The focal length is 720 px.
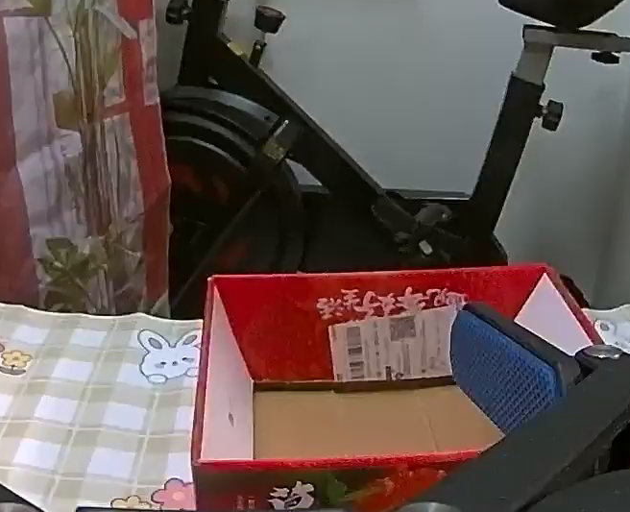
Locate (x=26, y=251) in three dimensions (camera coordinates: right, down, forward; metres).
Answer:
(-0.390, 0.001, 0.922)

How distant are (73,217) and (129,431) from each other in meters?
0.498

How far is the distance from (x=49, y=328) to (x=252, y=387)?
251 millimetres

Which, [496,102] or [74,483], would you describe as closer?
[74,483]

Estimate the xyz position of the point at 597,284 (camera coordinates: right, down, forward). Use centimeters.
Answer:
(66.3, 8.4, 159.3)

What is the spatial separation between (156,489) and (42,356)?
0.740 feet

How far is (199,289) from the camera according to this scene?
1495 mm

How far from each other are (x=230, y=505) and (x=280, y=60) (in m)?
1.249

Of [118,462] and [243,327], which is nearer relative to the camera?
[118,462]

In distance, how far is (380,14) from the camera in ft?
4.752

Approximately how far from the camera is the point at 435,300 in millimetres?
638

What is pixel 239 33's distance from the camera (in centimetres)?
128.6

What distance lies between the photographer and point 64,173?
0.980m

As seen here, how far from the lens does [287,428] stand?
0.627 metres

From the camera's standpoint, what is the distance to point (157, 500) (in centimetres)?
54.9

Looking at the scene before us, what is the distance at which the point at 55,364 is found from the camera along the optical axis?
696mm

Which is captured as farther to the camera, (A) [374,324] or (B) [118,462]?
(A) [374,324]

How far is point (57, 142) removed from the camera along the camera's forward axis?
952mm

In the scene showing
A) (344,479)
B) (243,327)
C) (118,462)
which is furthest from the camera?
(243,327)

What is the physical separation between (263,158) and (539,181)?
2.080 ft

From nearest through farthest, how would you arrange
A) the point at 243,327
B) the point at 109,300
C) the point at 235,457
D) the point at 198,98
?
the point at 235,457 → the point at 243,327 → the point at 109,300 → the point at 198,98

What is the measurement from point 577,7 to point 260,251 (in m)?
0.764

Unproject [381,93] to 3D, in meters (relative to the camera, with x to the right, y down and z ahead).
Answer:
(0.147, -0.346, 1.520)
